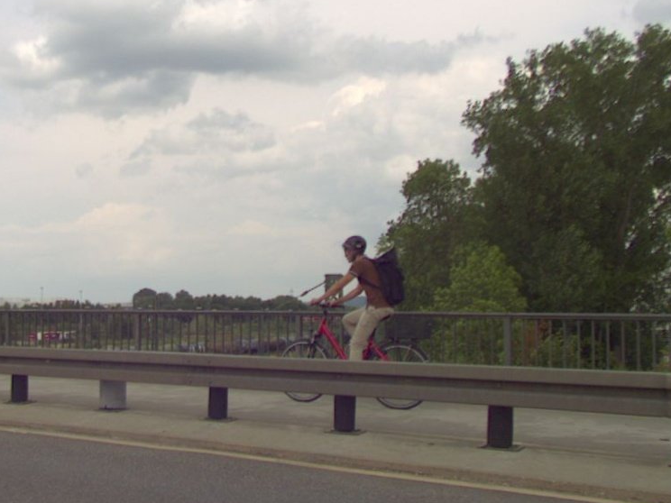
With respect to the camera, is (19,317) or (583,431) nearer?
(583,431)

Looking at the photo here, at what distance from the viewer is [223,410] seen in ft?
28.2

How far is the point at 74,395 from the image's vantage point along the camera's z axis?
34.6 ft

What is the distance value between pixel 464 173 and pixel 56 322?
243 feet

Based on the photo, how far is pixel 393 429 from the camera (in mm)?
8374

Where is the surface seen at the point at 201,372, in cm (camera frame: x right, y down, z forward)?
(-125, 111, 844)

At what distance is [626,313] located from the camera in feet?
32.6

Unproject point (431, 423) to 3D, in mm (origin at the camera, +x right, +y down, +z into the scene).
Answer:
(850, 1568, 8833)

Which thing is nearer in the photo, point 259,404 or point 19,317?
point 259,404

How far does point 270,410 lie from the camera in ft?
31.2

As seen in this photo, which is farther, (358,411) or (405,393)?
(358,411)

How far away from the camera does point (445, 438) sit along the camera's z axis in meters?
7.95

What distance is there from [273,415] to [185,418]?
92 centimetres

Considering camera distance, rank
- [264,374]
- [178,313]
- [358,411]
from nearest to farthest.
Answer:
[264,374], [358,411], [178,313]

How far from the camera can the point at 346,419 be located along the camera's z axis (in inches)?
349

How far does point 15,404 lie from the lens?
9.64m

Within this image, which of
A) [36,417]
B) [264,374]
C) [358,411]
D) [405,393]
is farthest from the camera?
[358,411]

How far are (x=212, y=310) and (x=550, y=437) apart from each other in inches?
206

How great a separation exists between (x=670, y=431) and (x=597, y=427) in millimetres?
573

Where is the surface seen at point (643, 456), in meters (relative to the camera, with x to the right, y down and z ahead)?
(2.21, 1.50, 7.41)

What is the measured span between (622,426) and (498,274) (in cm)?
5030

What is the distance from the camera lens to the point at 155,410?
30.4 ft

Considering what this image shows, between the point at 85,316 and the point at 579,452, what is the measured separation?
24.9ft
